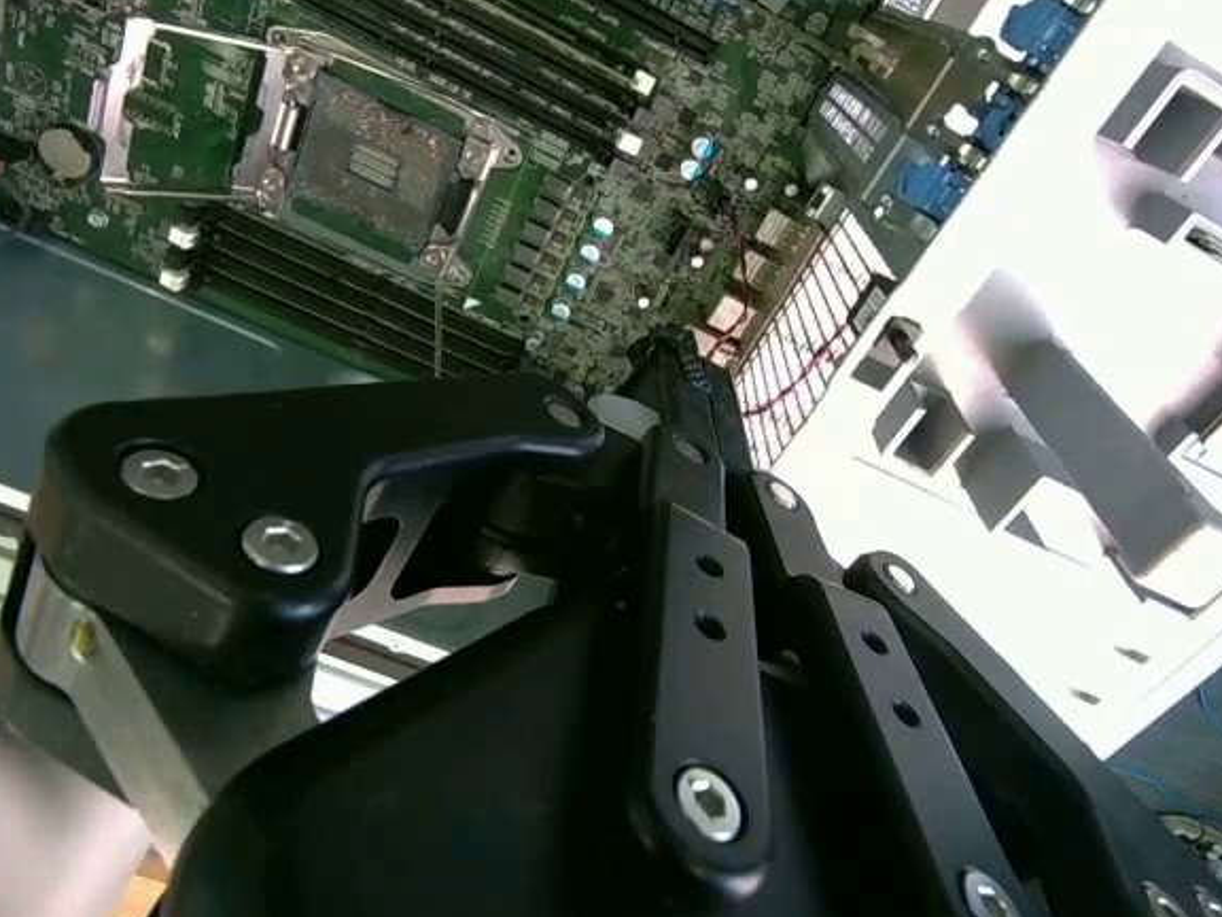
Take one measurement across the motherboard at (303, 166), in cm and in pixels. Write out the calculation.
Physical size ~ 32.5 cm
Edge pixels: (5, 166), (805, 166)
Size in the image = 805 - 5 = 800 px
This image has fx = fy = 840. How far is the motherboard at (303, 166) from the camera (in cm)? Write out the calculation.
Depth = focal length * physical size / size in the image = 840 * 32.5 / 800 = 34.1 cm
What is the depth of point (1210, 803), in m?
1.772
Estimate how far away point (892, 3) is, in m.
0.297
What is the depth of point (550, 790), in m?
0.069
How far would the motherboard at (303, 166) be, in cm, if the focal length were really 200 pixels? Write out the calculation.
Depth = focal length * physical size / size in the image = 200 * 32.5 / 800 = 8.1 cm
